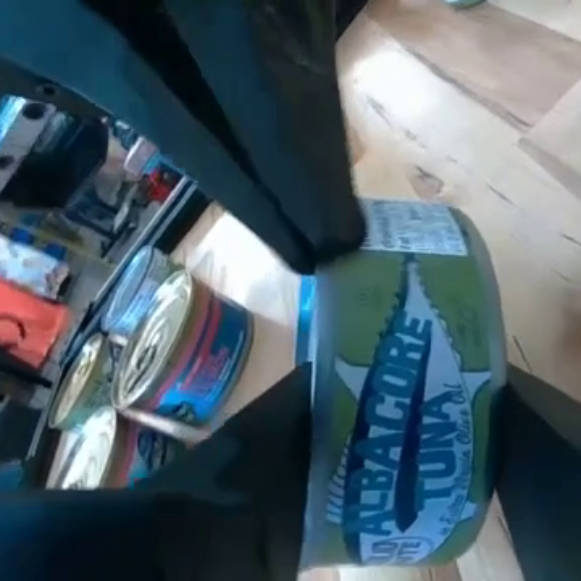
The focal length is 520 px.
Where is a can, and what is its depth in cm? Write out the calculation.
Position in the image: (409, 357)
Edge pixels: (314, 383), (501, 388)
Apparent size = √((501 − 314)² + (388 − 383)²) = 187 px
Physical size ≈ 3.2 cm
Distance from the camera = focal length × physical size / apparent size = 520 × 3.2 / 187 = 8.9 cm
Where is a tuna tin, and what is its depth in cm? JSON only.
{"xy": [118, 452], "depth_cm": 26.3}
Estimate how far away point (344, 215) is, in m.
0.090
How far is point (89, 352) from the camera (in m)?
0.464
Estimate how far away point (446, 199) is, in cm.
22.1
